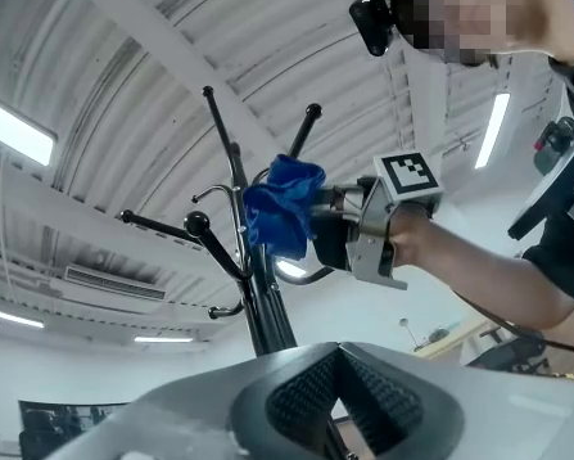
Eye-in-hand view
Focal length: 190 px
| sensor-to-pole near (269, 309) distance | 0.7 ft |
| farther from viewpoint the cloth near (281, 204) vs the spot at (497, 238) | The spot at (497, 238) |
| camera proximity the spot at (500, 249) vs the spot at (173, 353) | The spot at (500, 249) |
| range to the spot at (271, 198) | 0.7 ft |
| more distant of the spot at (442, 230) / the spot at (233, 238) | The spot at (233, 238) |
